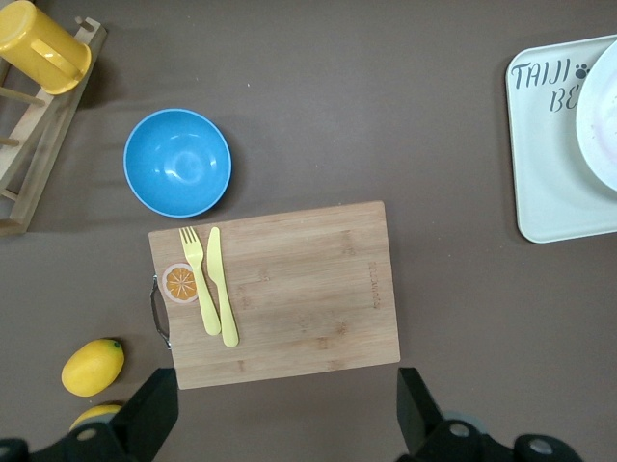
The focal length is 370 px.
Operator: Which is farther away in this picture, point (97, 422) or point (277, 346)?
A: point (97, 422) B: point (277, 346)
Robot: B
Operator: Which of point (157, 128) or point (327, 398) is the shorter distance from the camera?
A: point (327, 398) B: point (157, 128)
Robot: B
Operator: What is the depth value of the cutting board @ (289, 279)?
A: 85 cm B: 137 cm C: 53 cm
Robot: C
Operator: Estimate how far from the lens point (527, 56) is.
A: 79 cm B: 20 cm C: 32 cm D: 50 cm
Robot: D
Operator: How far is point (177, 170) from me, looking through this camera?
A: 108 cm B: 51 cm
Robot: B
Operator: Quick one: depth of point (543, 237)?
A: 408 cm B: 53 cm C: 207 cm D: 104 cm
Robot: B
